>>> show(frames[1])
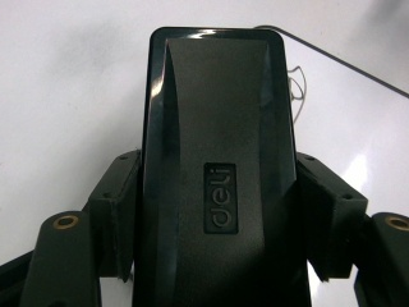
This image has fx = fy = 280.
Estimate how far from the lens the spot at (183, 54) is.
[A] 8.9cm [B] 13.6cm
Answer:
[A] 8.9cm
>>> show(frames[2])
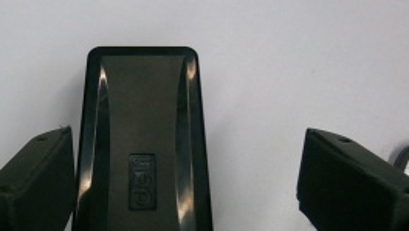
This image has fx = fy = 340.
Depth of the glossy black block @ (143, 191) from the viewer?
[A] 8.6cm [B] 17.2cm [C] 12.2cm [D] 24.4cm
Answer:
[C] 12.2cm
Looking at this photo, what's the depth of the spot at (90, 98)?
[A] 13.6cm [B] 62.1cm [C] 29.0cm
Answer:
[A] 13.6cm
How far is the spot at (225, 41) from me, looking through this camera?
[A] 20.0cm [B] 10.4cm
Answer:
[A] 20.0cm
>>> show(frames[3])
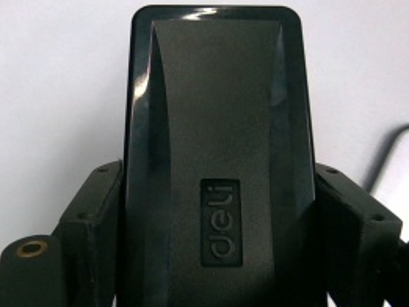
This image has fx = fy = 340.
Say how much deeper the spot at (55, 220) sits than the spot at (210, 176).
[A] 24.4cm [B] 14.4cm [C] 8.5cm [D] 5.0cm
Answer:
[C] 8.5cm
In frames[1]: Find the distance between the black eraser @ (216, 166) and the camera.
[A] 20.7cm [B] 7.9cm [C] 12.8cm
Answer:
[B] 7.9cm
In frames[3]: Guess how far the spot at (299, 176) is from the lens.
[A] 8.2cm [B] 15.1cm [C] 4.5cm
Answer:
[A] 8.2cm
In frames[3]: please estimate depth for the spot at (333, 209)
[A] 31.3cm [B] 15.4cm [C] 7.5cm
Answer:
[C] 7.5cm
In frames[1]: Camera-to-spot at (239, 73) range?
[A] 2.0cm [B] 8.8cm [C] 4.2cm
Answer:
[B] 8.8cm
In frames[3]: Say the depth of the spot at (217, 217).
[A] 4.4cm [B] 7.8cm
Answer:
[B] 7.8cm
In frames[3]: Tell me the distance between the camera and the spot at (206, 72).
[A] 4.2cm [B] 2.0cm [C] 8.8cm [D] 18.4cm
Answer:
[C] 8.8cm
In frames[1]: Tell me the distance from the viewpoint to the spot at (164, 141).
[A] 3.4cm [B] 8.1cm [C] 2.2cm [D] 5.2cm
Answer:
[B] 8.1cm
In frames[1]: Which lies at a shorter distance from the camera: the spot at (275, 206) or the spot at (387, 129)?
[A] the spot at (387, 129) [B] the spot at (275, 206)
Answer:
[B] the spot at (275, 206)
